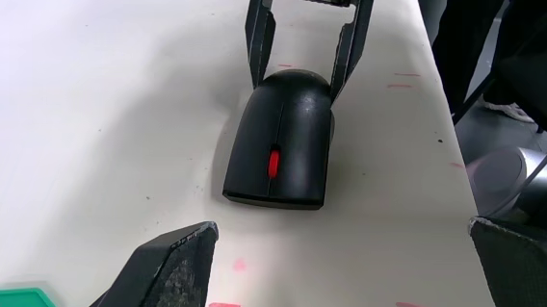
Planning a pinch grasp on the mouse seen at <276, 169>: how wide is it?
2.3in
